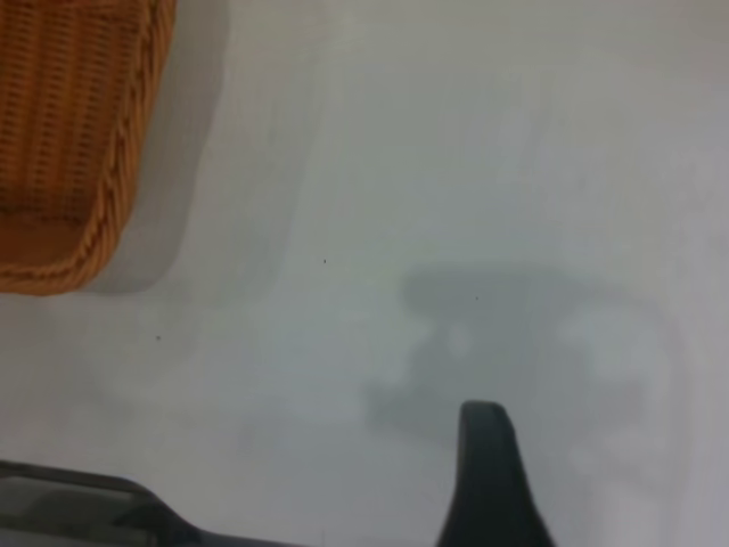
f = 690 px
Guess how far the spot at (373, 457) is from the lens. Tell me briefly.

Estimated at 41.7 centimetres.

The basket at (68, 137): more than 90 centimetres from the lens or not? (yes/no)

No

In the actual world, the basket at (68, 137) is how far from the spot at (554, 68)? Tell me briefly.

approx 29.4 centimetres

